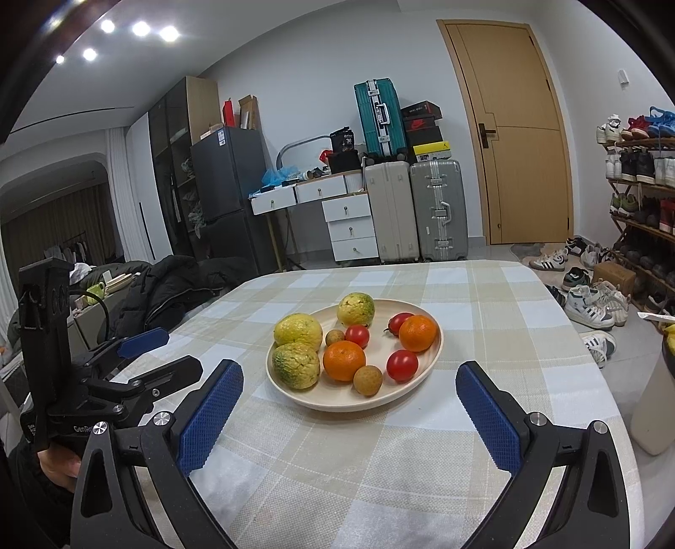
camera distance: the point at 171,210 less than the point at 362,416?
No.
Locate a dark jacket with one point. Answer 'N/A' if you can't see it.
169,287
